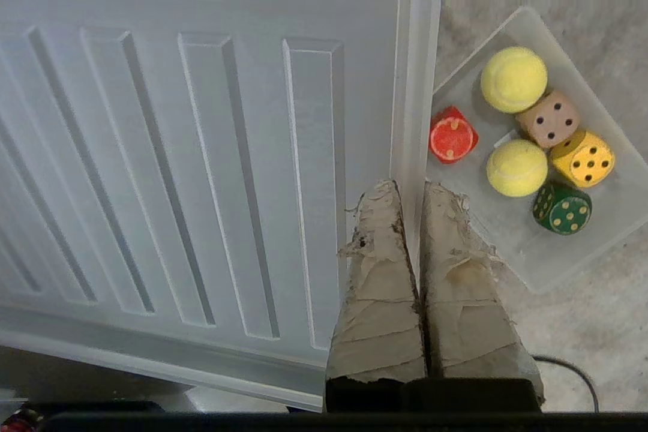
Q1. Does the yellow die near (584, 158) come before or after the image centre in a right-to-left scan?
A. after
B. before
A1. B

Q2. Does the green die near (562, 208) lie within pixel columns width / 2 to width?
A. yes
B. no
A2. A

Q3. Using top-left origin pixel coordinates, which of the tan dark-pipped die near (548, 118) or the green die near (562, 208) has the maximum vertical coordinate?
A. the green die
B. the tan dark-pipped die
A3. A

